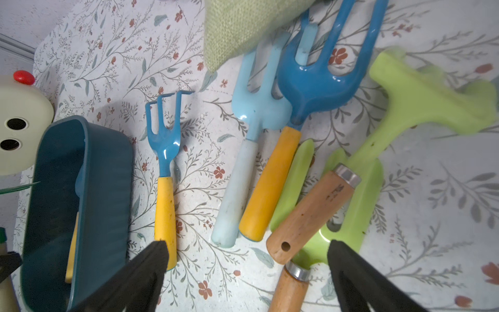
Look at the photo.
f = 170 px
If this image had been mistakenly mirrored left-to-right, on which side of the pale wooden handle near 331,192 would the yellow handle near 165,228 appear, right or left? Right
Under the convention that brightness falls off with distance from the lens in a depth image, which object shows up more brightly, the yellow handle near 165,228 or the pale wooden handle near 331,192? The pale wooden handle
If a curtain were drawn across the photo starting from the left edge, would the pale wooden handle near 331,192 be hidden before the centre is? No
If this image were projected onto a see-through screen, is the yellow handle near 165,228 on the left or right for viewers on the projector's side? Left
